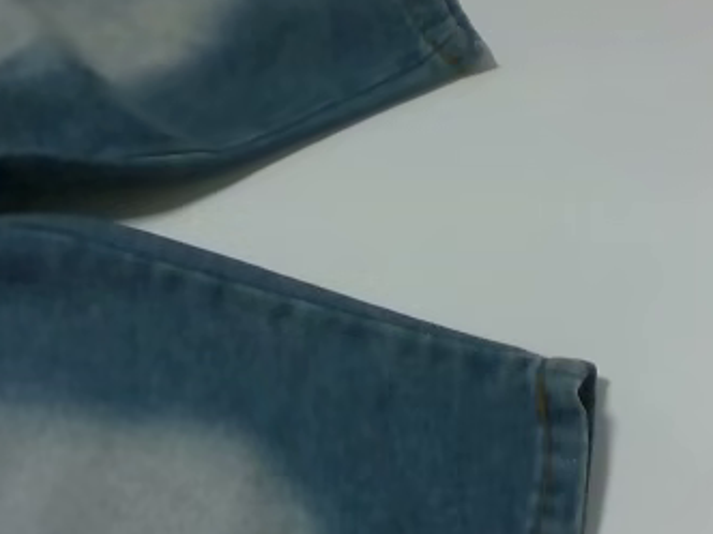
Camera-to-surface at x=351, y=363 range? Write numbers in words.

eighteen inches

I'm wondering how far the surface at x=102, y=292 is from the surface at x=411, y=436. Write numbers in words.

five inches

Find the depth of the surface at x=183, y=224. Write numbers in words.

twenty inches

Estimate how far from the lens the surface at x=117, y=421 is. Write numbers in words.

eighteen inches

